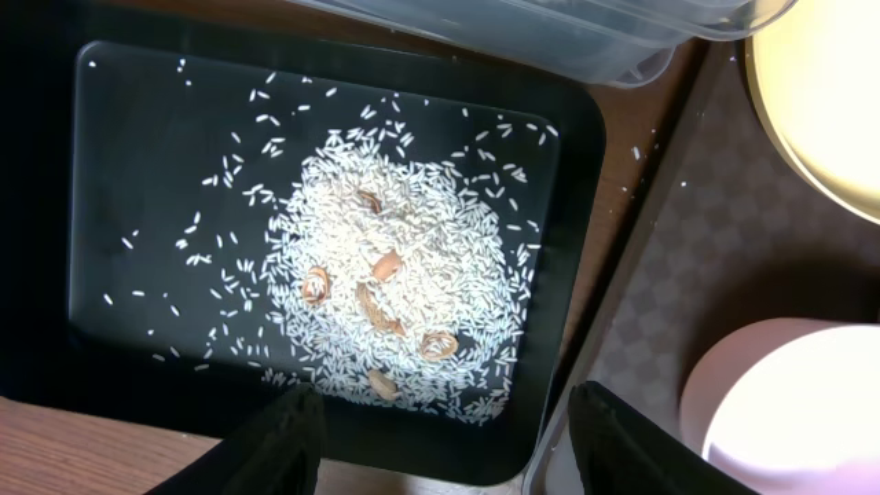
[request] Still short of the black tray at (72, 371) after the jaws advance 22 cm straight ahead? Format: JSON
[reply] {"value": false}
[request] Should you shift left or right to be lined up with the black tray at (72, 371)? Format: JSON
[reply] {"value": "left"}
